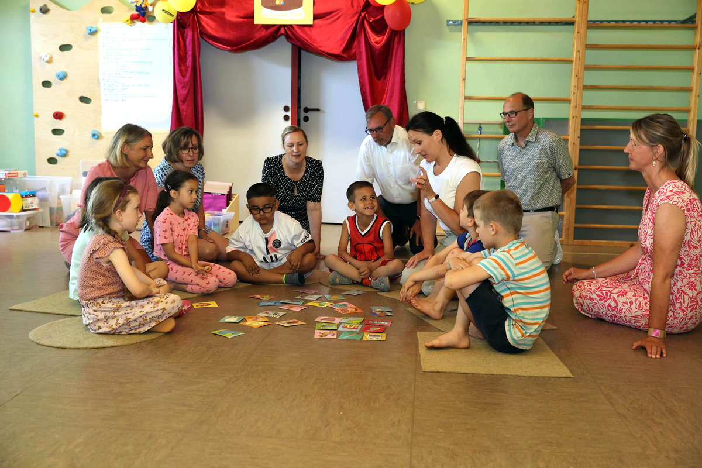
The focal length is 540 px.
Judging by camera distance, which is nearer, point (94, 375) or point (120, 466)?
point (120, 466)

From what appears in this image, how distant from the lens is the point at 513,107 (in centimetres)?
353

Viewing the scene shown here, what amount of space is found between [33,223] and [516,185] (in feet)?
14.9

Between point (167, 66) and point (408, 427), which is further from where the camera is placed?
point (167, 66)

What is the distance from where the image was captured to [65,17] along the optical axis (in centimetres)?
559

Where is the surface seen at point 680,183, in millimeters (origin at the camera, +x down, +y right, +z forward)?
(-203, 1333, 2188)

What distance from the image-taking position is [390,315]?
2586 millimetres

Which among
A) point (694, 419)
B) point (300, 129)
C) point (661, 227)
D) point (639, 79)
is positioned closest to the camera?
point (694, 419)

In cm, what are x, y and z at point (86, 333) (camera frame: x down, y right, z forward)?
(41, -109, 222)

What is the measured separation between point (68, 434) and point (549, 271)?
10.4 ft

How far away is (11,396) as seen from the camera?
1653 millimetres

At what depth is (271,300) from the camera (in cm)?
284

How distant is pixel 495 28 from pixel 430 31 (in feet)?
2.07

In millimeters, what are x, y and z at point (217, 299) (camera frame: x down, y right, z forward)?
(349, -706, 2863)

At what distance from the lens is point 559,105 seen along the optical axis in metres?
5.20

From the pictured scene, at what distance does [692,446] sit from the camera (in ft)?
4.63

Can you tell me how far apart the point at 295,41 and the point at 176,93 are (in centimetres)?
133

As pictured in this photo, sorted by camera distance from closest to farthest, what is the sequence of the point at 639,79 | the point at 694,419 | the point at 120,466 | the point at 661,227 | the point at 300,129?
1. the point at 120,466
2. the point at 694,419
3. the point at 661,227
4. the point at 300,129
5. the point at 639,79

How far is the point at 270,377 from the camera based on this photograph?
5.97ft

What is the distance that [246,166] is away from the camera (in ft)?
19.5

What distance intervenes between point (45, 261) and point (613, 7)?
5.26 metres

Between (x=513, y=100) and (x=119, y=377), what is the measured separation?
2869mm

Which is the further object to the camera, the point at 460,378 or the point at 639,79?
the point at 639,79
